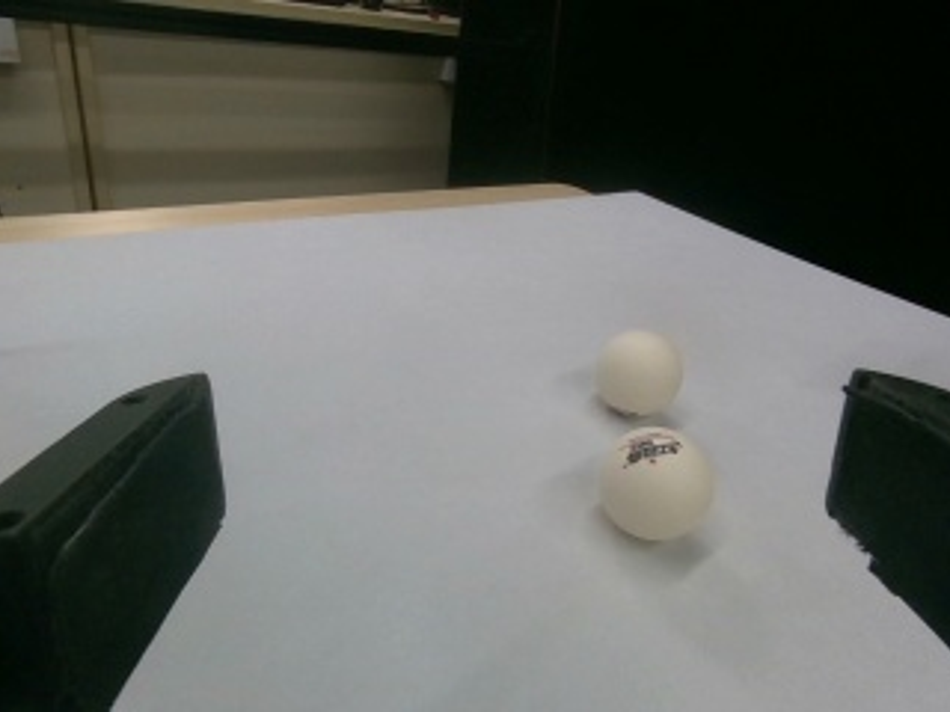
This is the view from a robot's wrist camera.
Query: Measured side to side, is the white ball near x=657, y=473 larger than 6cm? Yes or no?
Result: no
